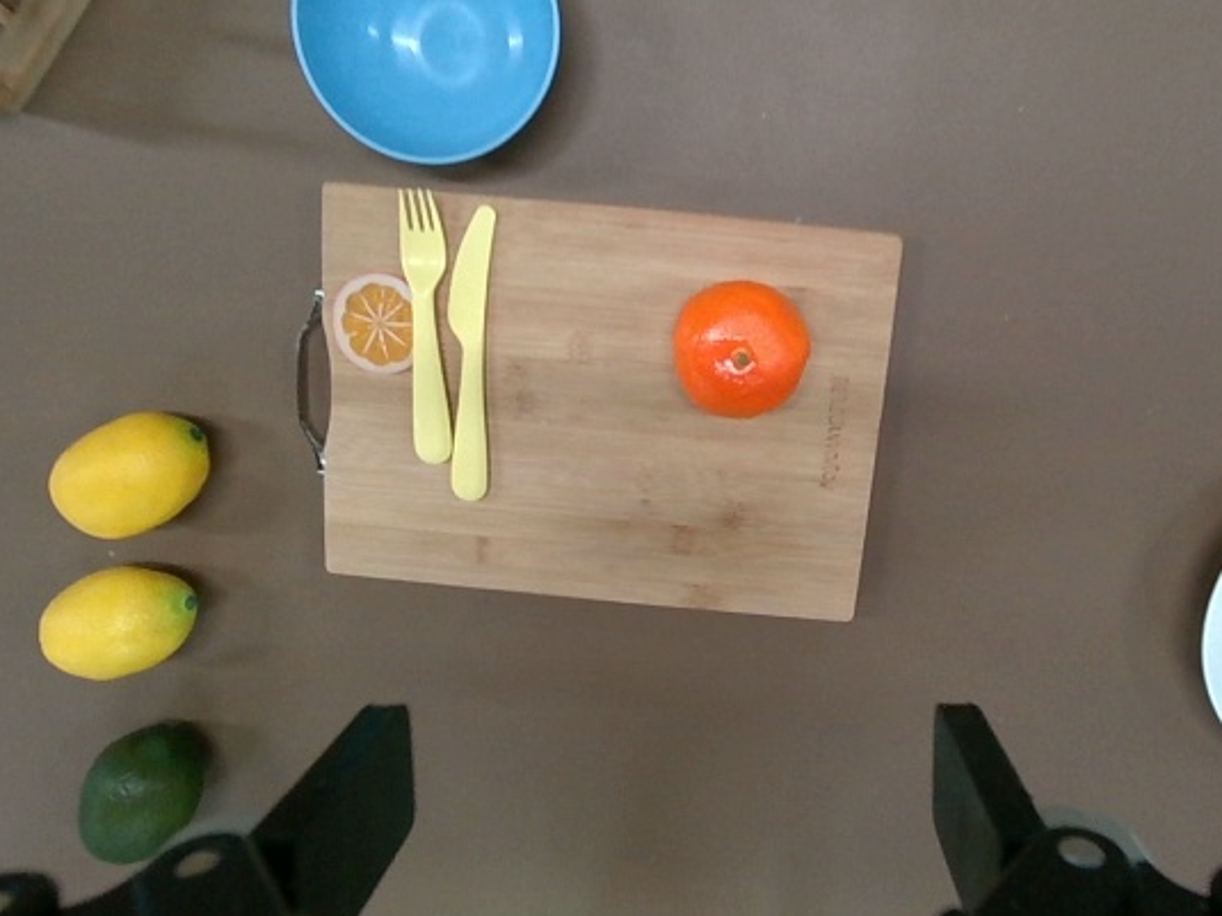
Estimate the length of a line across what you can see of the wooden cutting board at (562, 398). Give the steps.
Physical span ≈ 32.4 cm
Endpoints: (333, 376), (878, 429)
Span in pixels = √((878 − 333)² + (429 − 376)²) = 548 px
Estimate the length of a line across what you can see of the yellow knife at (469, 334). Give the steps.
Physical span ≈ 16.9 cm
Endpoints: (465, 499), (472, 213)
Span in pixels = √((472 − 465)² + (499 − 213)²) = 286 px
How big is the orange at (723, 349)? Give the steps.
Physical span ≈ 7.1 cm
Endpoints: (674, 349), (809, 349)
Span in pixels = 809 − 674 = 135 px
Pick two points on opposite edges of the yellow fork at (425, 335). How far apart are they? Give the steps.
Physical span ≈ 15.9 cm
Endpoints: (422, 190), (429, 461)
Span in pixels = √((429 − 422)² + (461 − 190)²) = 271 px
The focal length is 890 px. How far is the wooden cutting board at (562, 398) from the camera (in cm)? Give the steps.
Distance = focal length × physical span / span in pixels = 890 × 32.4 / 548 = 52.6 cm
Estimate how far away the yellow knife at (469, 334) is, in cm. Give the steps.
Distance = focal length × physical span / span in pixels = 890 × 16.9 / 286 = 52.6 cm
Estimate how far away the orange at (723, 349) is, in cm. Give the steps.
Distance = focal length × physical span / span in pixels = 890 × 7.1 / 135 = 46.8 cm
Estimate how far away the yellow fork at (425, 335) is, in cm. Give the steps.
Distance = focal length × physical span / span in pixels = 890 × 15.9 / 271 = 52.2 cm
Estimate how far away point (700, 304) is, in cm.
47.2
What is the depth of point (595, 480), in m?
0.534
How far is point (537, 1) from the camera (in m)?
0.461
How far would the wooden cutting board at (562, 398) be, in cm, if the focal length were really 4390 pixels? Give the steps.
Distance = focal length × physical span / span in pixels = 4390 × 32.4 / 548 = 259.6 cm
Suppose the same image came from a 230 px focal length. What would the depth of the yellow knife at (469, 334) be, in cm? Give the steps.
Distance = focal length × physical span / span in pixels = 230 × 16.9 / 286 = 13.6 cm
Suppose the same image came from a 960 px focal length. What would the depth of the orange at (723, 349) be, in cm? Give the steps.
Distance = focal length × physical span / span in pixels = 960 × 7.1 / 135 = 50.5 cm
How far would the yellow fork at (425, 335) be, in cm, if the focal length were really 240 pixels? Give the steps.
Distance = focal length × physical span / span in pixels = 240 × 15.9 / 271 = 14.1 cm
